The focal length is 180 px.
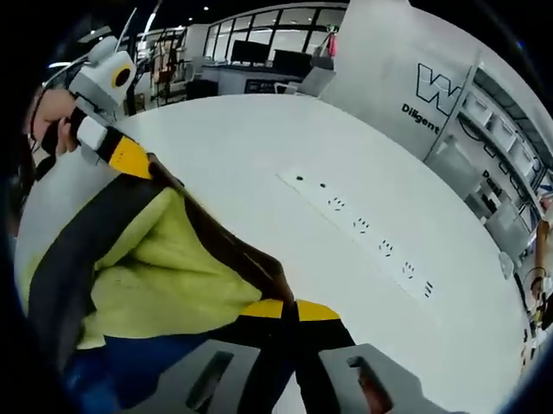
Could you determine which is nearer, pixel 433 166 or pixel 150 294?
pixel 150 294

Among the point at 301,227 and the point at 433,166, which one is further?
the point at 433,166

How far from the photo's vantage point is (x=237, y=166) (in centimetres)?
23.4

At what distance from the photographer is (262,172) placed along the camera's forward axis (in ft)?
0.774

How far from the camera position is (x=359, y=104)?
1.949 m

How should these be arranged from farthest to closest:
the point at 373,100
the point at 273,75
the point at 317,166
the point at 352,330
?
the point at 373,100
the point at 273,75
the point at 317,166
the point at 352,330

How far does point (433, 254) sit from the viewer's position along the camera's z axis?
8.30 inches

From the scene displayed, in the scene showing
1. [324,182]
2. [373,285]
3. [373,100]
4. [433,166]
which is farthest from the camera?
[373,100]

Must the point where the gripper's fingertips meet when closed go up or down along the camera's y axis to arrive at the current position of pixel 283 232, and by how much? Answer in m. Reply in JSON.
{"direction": "up", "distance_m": 0.039}

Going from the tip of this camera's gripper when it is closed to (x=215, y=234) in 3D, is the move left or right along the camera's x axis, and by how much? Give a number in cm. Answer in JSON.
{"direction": "left", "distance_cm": 6.8}

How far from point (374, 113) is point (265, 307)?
253.2 centimetres

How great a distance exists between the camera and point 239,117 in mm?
364

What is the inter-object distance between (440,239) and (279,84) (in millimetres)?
2184

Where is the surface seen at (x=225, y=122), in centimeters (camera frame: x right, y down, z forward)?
(-12.8, -19.5, 33.0)

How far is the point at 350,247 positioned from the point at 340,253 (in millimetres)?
16

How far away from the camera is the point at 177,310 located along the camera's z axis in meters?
0.100

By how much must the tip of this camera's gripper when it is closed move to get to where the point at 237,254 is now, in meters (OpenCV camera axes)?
(-0.049, -0.026, 0.004)

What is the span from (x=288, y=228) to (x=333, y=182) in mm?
120

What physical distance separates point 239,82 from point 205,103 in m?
1.621

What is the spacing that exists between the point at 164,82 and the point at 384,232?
166.94 inches

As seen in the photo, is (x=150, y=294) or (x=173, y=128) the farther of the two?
(x=173, y=128)

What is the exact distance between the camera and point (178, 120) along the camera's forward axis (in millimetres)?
311

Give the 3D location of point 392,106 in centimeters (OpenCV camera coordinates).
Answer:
(130.3, -135.7, 168.1)

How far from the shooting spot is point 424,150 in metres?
1.653

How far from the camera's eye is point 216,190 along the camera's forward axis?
0.197 m

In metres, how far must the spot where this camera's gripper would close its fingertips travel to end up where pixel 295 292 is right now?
0.016

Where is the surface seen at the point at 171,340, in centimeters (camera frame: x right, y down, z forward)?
(-8.0, 8.7, 8.5)
